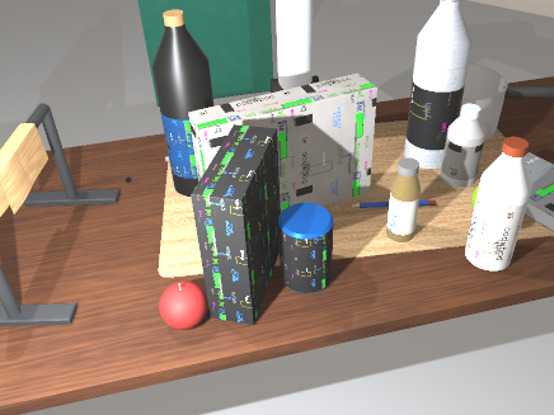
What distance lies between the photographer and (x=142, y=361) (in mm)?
706

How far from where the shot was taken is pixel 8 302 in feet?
2.42

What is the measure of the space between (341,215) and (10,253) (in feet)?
1.73

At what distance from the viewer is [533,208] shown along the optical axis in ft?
2.87

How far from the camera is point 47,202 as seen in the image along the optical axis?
95.6 centimetres

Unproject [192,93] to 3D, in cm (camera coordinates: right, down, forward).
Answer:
(-13.0, -17.6, 84.2)

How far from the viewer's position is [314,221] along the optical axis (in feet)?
2.40

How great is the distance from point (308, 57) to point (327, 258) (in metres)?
0.39

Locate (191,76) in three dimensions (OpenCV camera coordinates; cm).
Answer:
(-13.0, -19.8, 82.5)

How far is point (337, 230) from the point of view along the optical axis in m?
0.88

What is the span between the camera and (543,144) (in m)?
1.06

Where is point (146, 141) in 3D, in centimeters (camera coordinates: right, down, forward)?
(-26.5, -13.5, 111.9)

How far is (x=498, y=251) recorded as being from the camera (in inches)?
30.53

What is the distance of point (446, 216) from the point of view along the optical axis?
2.944ft
